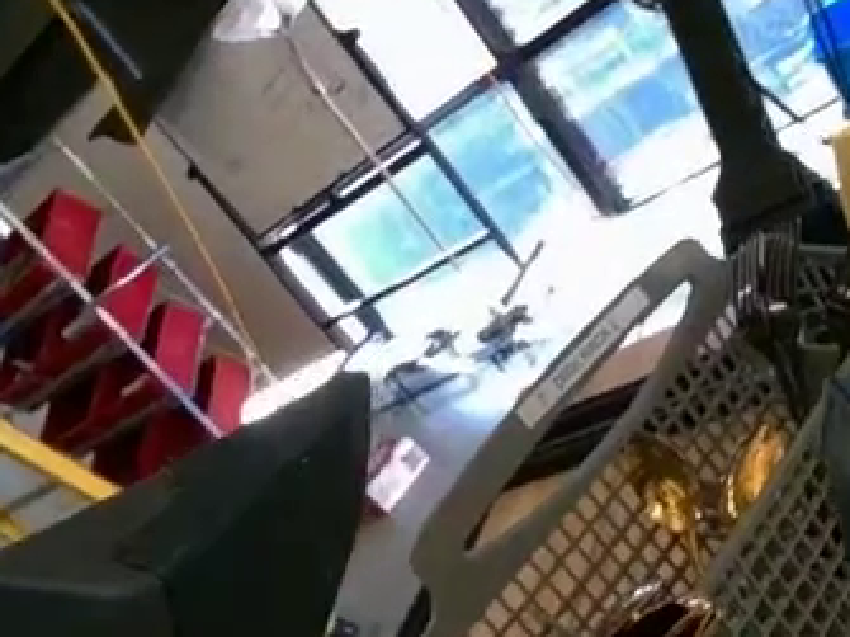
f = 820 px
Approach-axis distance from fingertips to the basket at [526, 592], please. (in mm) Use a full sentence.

Ignoring sideways offset, the basket at [526, 592] is ahead of the fingertips along the gripper's pointing direction by 220 mm.

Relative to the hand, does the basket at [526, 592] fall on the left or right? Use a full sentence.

To bring the tool in line with the basket at [526, 592], nudge it left.

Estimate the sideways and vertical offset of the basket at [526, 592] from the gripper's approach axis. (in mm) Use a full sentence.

The in-plane displacement from the gripper axis to the basket at [526, 592] amounts to 10 mm left and 221 mm down.

